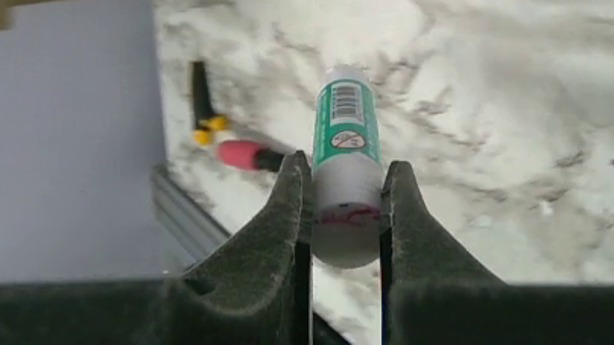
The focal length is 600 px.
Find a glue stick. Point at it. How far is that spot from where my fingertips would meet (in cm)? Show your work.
Where the fingertips would meet: pixel (362, 175), depth ≈ 14.9 cm
Glue stick: pixel (348, 175), depth ≈ 14.2 cm
Forward = object depth − fingertip depth = 14.2 − 14.9 = -0.7 cm
Right of the fingertips ≈ -0.3 cm
Down from the fingertips ≈ -0.1 cm
Straight-line distance = √(forward² + right² + down²) = √((-0.7)² + (-0.3)² + (-0.1)²) = 0.8 cm
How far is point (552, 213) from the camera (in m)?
0.271
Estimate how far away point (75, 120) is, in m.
0.642
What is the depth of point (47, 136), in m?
0.630
